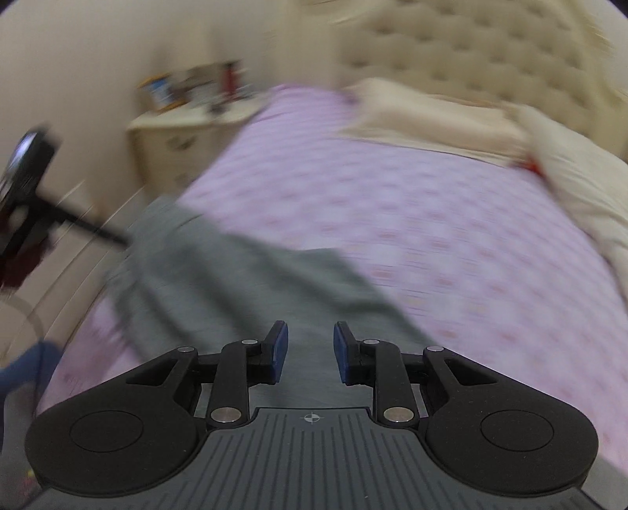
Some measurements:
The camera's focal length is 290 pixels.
pixel [408, 118] distance from lens (metres):
0.68
foreground pick, pixel [345, 198] vs pixel [225, 372]:
pixel [225, 372]
3D dist pixel [345, 198] to pixel [233, 350] (metres):
0.39
depth at pixel [494, 283] (metres):
0.33
est. distance pixel [225, 372] to pixel [494, 283] (metres):
0.36
Euclidean distance pixel [257, 212] to pixel [408, 118] (metres):
0.53
pixel [257, 212] z distance from camera (metres):
0.41
pixel [233, 350] z-depth (metres):
0.09
